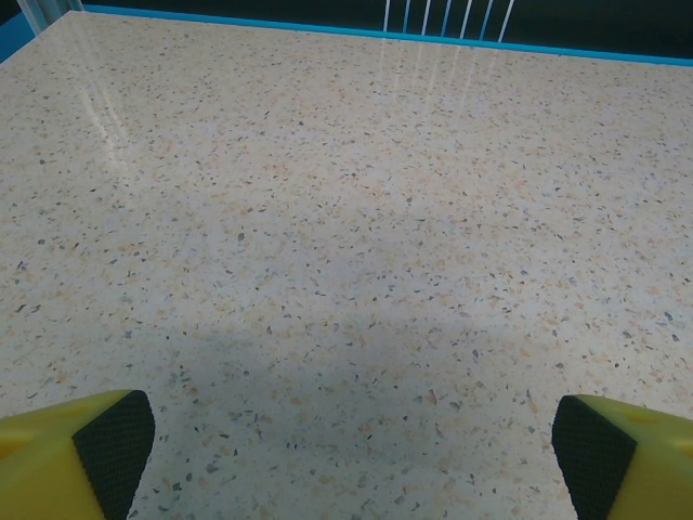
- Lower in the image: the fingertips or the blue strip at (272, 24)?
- The fingertips are lower in the image.
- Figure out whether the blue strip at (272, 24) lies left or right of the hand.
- The answer is left.
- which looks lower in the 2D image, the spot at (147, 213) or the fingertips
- In the 2D image, the fingertips appear lower than the spot at (147, 213).
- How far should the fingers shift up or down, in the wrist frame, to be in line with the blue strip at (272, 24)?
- About 9.1 centimeters up.
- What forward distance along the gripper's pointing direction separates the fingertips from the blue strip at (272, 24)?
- It's 37.9 centimeters.
